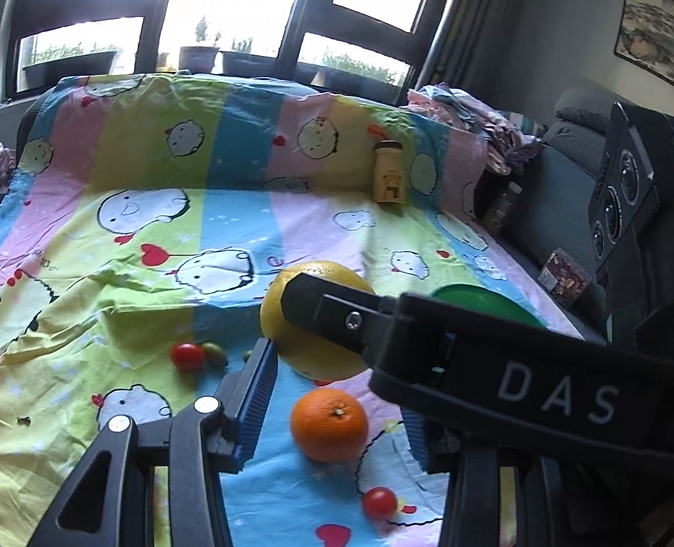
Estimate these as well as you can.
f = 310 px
Q1. What is the distance between the camera and point (237, 53), in centimeters?
A1. 100.4 cm

Q2. Work out how far point (126, 244) is from the camera's viewpoint. Give it in centimeters.
A2. 33.8 cm

Q3. Need to know if point (285, 74) is further from the camera than point (234, 86).
A3. yes

